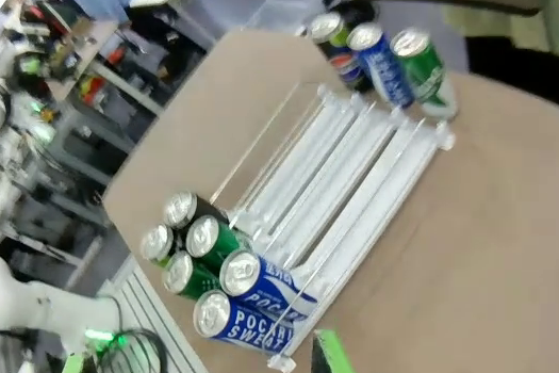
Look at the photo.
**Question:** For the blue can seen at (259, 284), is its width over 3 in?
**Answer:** No.

